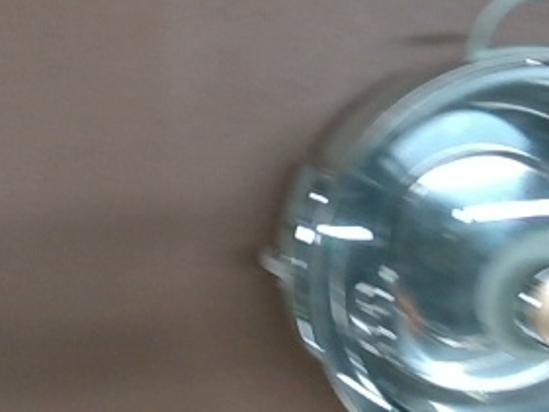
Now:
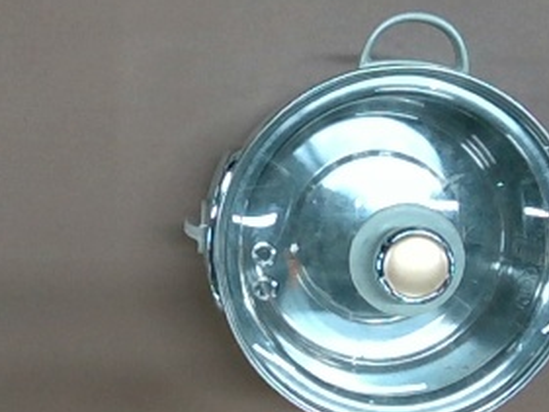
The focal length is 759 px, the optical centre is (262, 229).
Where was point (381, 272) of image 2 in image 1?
[523, 317]
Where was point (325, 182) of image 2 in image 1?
[420, 191]
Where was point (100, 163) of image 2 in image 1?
[152, 182]
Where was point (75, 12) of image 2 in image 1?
[109, 7]
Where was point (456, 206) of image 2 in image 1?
out of view
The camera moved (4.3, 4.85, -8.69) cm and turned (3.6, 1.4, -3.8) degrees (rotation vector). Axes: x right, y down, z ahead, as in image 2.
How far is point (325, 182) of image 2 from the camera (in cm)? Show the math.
Same point in image 1: (420, 191)
Lens distortion: small
With the camera's turn undone = (420, 191) rotated by (-3.6, -1.4, 3.8) degrees = (401, 249)
Shift in x = 401 - 325 = 76 px
Pixels from centre = 401 - 262 = 139 px
Depth = (focal length * move right - pixels from centre * move ahead) / shift = (759 * 4.3 - 139 * (-8.69)) / 76 = (3263.7 - (-1207.91)) / 76 = 4471.61 / 76 = 58.8 cm
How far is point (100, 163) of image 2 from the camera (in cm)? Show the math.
Same point in image 1: (152, 182)
Lens distortion: small
With the camera's turn undone = (152, 182) rotated by (-3.6, -1.4, 3.8) degrees = (135, 222)
Shift in y = 222 - 163 = 59 px
Pixels from centre = 222 - 229 = -7 px
Depth = (focal length * move down - pixels from centre * move ahead) / shift = (759 * 4.85 - (-7) * (-8.69)) / 59 = (3681.15 - 60.83) / 59 = 3620.32 / 59 = 61.4 cm
